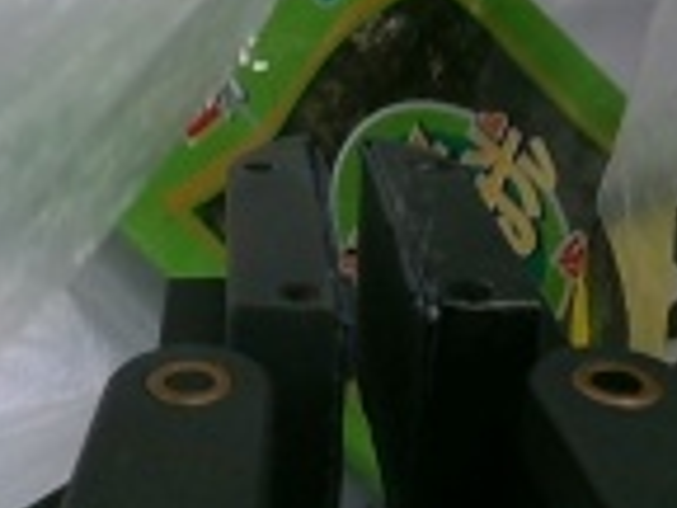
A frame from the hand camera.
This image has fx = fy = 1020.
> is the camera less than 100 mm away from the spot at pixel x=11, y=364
No.
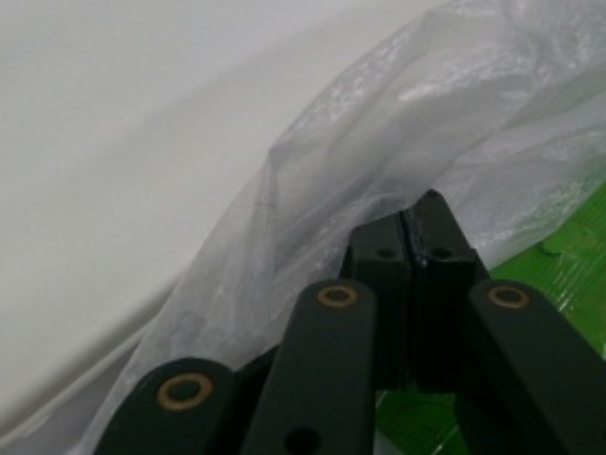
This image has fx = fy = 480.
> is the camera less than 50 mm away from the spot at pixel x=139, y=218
No.
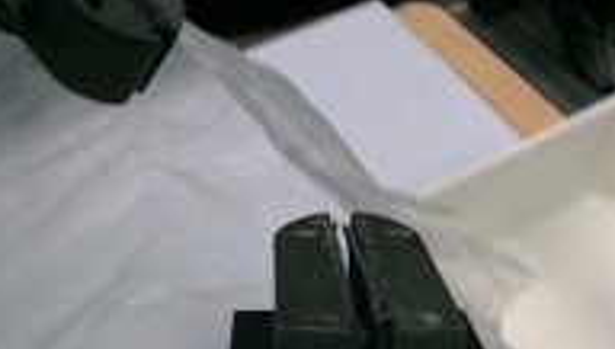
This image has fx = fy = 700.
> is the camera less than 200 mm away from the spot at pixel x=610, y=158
No.
